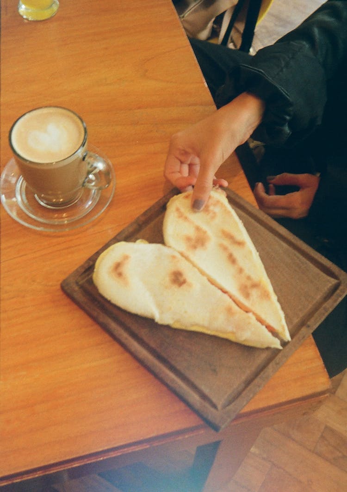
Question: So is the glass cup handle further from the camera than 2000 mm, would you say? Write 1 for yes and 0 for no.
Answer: 0

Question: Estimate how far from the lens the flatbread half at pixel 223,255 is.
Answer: Around 608 mm

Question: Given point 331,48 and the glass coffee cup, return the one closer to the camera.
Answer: The glass coffee cup

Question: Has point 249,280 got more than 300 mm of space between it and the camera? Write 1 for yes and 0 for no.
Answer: 1

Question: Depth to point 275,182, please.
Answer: Around 863 mm

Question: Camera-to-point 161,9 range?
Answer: Around 804 mm

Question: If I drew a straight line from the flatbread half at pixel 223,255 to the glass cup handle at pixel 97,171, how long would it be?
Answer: Around 169 mm

